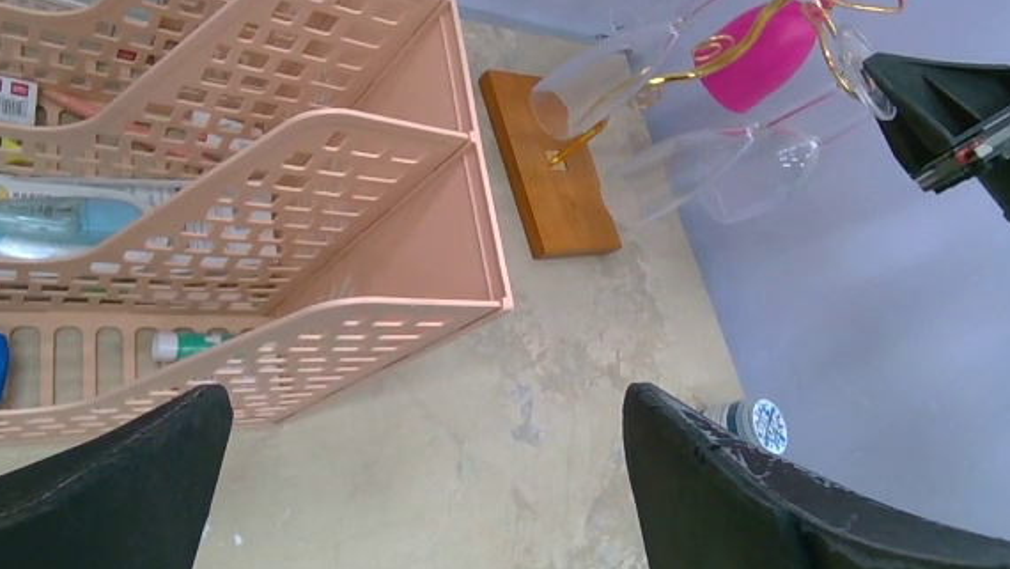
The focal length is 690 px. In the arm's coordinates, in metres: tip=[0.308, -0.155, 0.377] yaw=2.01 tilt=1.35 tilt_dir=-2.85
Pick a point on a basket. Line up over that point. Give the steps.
Basket: at (330, 236)
Where the gripper would land: (121, 549)
Gap right in the image ≈ 0.052 m
Gap up in the image ≈ 0.156 m
Image right, in the arm's axes = (cos(yaw), sin(yaw)) = (cos(2.01), sin(2.01)) = (-0.425, 0.905)
Image up, in the arm's axes = (-sin(yaw), cos(yaw)) = (-0.905, -0.425)
Move = gap right · image right + gap up · image up = 0.052 · (-0.425, 0.905) + 0.156 · (-0.905, -0.425) = (-0.163, -0.019) m
Target = tip + move = (0.308, -0.155) + (-0.163, -0.019) = (0.145, -0.174) m
Distance to move = √((-0.163)² + (-0.019)²) = 0.164 m
Lined up before the move (within 0.02 m)? 0.164 ≥ 0.02, so no
